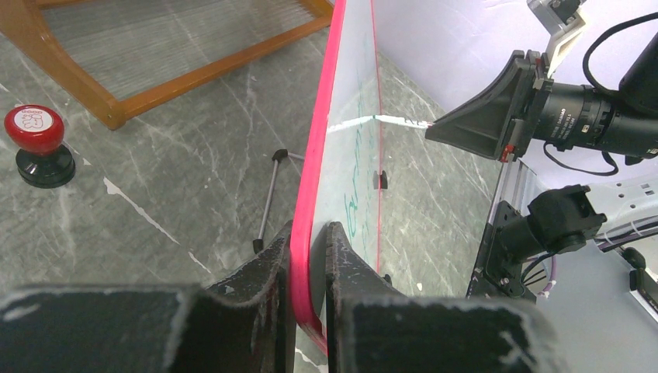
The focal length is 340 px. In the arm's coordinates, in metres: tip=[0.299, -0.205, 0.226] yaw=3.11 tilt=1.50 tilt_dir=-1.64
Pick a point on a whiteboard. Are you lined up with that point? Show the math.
Whiteboard: pixel (339, 186)
Spot straight below the gripper: (314, 228)
Offset right in the image ≈ 0.010 m
Offset up in the image ≈ 0.023 m
Image right, in the arm's axes = (cos(yaw), sin(yaw)) = (cos(3.11), sin(3.11)) = (-1.000, 0.032)
Image up, in the arm's axes = (-sin(yaw), cos(yaw)) = (-0.032, -1.000)
Move = offset right * image right + offset up * image up = 0.010 * (-1.000, 0.032) + 0.023 * (-0.032, -1.000) = (-0.011, -0.023) m
New position = tip + move = (0.299, -0.205) + (-0.011, -0.023) = (0.288, -0.228) m
Length of the move = sqrt((-0.011)^2 + (-0.023)^2) = 0.025 m
Lined up (within 0.02 m)? 0.025 >= 0.02, so no
